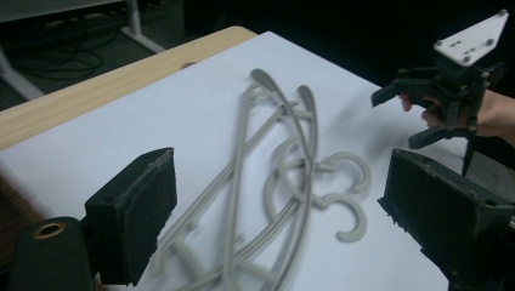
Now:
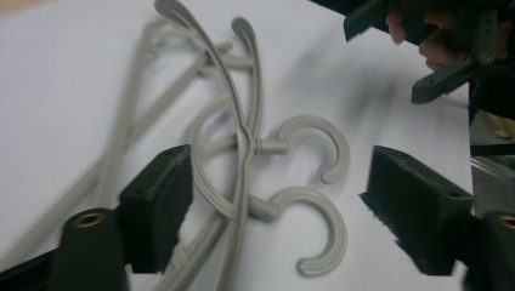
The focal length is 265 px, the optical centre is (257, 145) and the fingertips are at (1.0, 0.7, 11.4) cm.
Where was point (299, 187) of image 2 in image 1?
[339, 193]
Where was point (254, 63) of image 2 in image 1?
[312, 115]
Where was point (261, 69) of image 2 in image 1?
[317, 119]
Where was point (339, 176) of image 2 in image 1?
[365, 189]
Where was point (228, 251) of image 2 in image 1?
[300, 220]
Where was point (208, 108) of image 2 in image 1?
[287, 140]
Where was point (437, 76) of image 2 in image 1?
[423, 134]
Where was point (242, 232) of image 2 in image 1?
[307, 211]
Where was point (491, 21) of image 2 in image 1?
[455, 107]
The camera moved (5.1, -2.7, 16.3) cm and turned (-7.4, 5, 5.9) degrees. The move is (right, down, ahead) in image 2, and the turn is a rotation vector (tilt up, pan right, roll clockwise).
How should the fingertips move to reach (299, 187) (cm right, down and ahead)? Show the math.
In image 1: (339, 193)
Lens distortion: small
With the camera's turn undone = (339, 193) rotated by (7.4, -5, -5.9) degrees = (316, 150)
Parallax in y = 150 − 187 = -37 px
Pixels from centre = 150 − 145 = 5 px
Depth = (focal length × move down − pixels from centre × move ahead) / parallax = (265 × (-2.7) − 5 × 16.3) / (-37) = (-715.5 − 81.5) / (-37) = -797 / (-37) = 21.5 cm
Right of the camera = (x − centre x) × depth / focal length = (299 − 257) × 21.5 / 265 = 3.4 cm
Down from the camera = (y − centre y) × depth / focal length = (187 − 145) × 21.5 / 265 = 3.4 cm
Offset = (right, down, depth) − fingertips = (3.4, 3.4, 21.5) − (1.0, 0.7, 11.4) = (2.4, 2.7, 10.1) cm
Is that point where the fingertips would close? no
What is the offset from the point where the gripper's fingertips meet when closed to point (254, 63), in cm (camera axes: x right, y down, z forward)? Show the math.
In image 1: (312, 115)
Lens distortion: small
With the camera's turn undone = (312, 115) rotated by (7.4, -5, -5.9) degrees = (284, 76)
Parallax in x = 284 − 254 = 30 px
Pixels from centre = 284 − 257 = 27 px
Depth = (focal length × move right − pixels from centre × move ahead) / parallax = (265 × 5.1 − 27 × 16.3) / 30 = (1351.5 − 440.1) / 30 = 911.4 / 30 = 30.4 cm
Right of the camera = (x − centre x) × depth / focal length = (254 − 257) × 30.4 / 265 = -0.3 cm
Down from the camera = (y − centre y) × depth / focal length = (63 − 145) × 30.4 / 265 = -9.4 cm
Offset = (right, down, depth) − fingertips = (-0.3, -9.4, 30.4) − (1.0, 0.7, 11.4) = (-1.3, -10.1, 19.0) cm
Is that point where the fingertips would close? no
